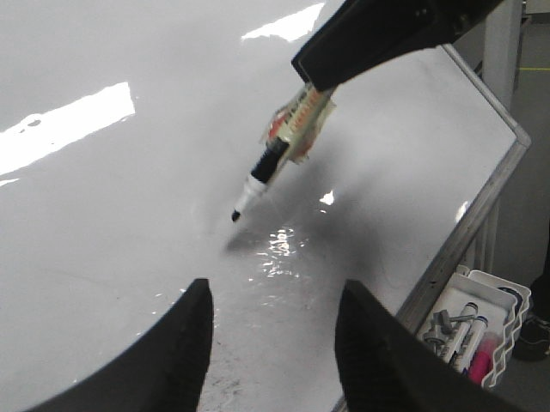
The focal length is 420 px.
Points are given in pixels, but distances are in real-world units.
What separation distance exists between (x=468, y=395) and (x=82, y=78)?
0.278 metres

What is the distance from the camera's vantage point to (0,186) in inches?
8.83

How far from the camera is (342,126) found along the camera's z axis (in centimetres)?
39.3

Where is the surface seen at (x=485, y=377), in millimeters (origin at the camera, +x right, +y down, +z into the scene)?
(221, 199, 452)

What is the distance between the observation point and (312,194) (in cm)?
33.7

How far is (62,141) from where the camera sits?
9.87 inches

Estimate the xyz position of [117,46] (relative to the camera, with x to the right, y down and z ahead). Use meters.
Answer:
(-0.110, -0.099, 0.298)

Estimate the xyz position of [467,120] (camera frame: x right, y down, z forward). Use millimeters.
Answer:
(234, -83, 519)

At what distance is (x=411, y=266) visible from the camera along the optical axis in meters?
0.360

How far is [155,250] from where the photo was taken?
25.3 cm

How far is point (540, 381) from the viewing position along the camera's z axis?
4.138 ft

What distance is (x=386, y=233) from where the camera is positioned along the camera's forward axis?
0.362 metres

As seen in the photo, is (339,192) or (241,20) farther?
(241,20)

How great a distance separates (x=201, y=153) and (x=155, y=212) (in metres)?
0.058

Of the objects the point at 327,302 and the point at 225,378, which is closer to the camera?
the point at 225,378

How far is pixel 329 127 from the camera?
38.3 cm

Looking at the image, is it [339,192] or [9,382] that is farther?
[339,192]

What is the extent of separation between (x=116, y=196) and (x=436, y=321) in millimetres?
415

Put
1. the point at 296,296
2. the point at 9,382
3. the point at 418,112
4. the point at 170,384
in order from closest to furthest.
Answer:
the point at 170,384
the point at 9,382
the point at 296,296
the point at 418,112

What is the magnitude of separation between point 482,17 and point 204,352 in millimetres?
209

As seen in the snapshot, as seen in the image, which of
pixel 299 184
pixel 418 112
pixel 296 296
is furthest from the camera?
pixel 418 112

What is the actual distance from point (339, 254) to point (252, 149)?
0.105 m

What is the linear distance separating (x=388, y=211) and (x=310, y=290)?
12.0 cm
